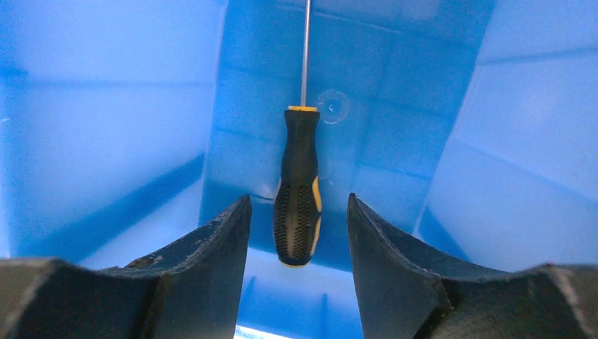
Q1. Who is nearer to the camera, the screwdriver at pixel 298,189 or the surface at 336,272?
A. the screwdriver at pixel 298,189 B. the surface at 336,272
A1. A

Q2. Who is nearer to the camera, the surface at 343,111 or the surface at 4,127?
A. the surface at 4,127 B. the surface at 343,111
A2. A

Q3. Who is nearer to the camera, the surface at 200,290 or the surface at 472,32?
A. the surface at 472,32 B. the surface at 200,290
A3. B

Q4. Who is nearer to the camera, the surface at 438,268 or the surface at 491,72?
A. the surface at 491,72 B. the surface at 438,268
A4. B

Q5. Taking depth into account, what's the distance between the surface at 438,268 and the screwdriver at pixel 298,189?
A. 2 inches B. 1 inch C. 6 inches D. 4 inches
A5. D

Q6. Give the 3D distance separating the surface at 472,32 and the surface at 200,290.
A. 1 inch B. 6 inches C. 3 inches D. 2 inches
A6. B

